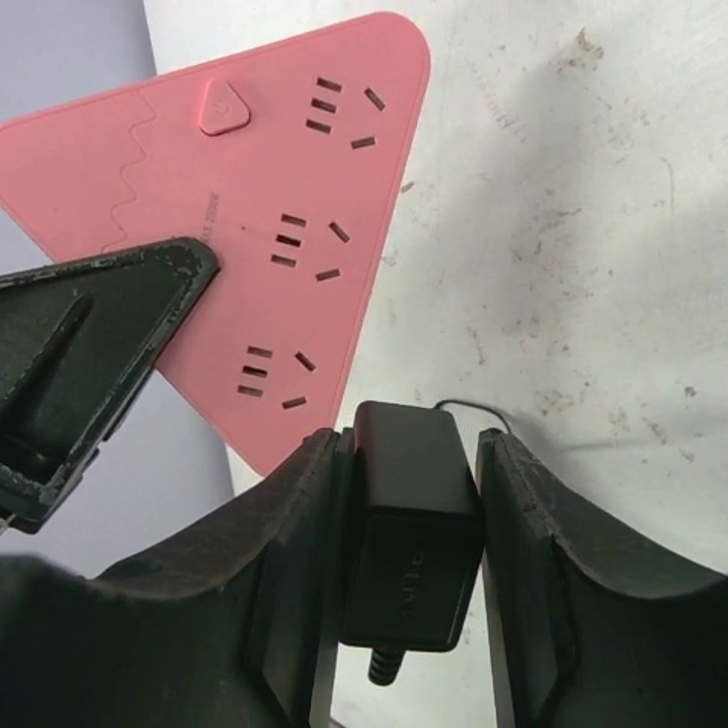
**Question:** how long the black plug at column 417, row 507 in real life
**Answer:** About 2.2 inches.

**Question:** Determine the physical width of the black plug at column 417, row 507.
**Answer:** About 1.0 inches.

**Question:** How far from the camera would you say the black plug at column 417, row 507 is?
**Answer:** About 4.8 inches.

